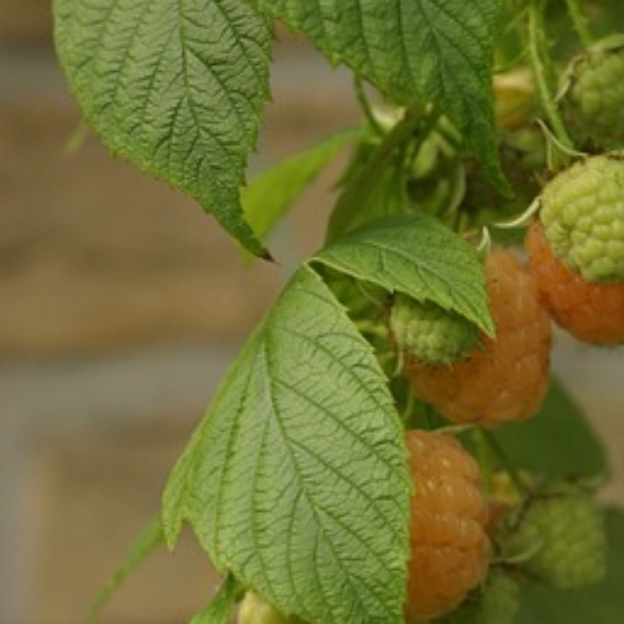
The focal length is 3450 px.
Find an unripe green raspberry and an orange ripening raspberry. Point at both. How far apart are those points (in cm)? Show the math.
Unripe green raspberry: at (600, 219), depth ~ 38.4 cm
Orange ripening raspberry: at (443, 528), depth ~ 39.2 cm
Difference across the image ~ 3.9 cm
Depth difference = 39.2 - 38.4 = 0.8 cm
Straight-line distance = sqrt(difference across the image**2 + depth difference**2) = sqrt(3.9**2 + 0.8**2) = 4.0 cm
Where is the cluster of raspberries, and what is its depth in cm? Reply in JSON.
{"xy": [506, 382], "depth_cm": 39.9}
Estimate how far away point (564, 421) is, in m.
0.475
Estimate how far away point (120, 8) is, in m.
0.393
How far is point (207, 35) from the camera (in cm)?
38.4
